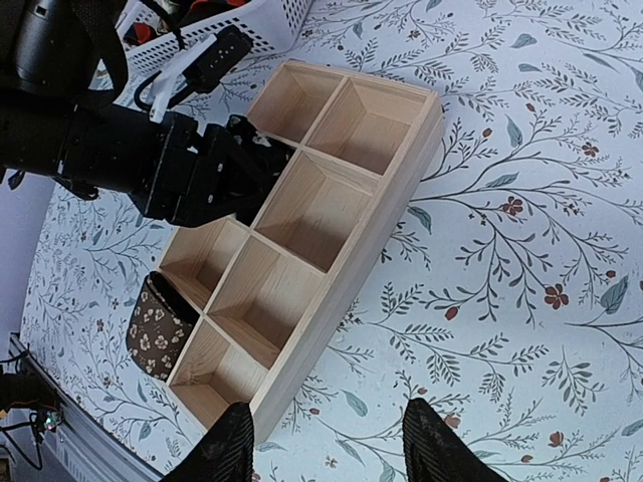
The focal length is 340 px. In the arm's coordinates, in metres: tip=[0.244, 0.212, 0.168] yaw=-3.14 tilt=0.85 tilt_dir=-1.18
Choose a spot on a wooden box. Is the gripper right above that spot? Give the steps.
Wooden box: at (271, 285)
Spot straight below the gripper: (413, 374)
Error right in the image ≈ -0.114 m
Error up in the image ≈ 0.077 m
Image right, in the arm's axes = (cos(yaw), sin(yaw)) = (cos(-3.14), sin(-3.14)) = (-1.000, -0.002)
Image up, in the arm's axes = (-sin(yaw), cos(yaw)) = (0.002, -1.000)
Move = error right · image right + error up · image up = -0.114 · (-1.000, -0.002) + 0.077 · (0.002, -1.000) = (0.114, -0.077) m
Target = tip + move = (0.244, 0.212) + (0.114, -0.077) = (0.358, 0.135) m
Length of the move = √(0.114² + (-0.077)²) = 0.138 m
Lined up (within 0.02 m)? 0.138 ≥ 0.02, so no
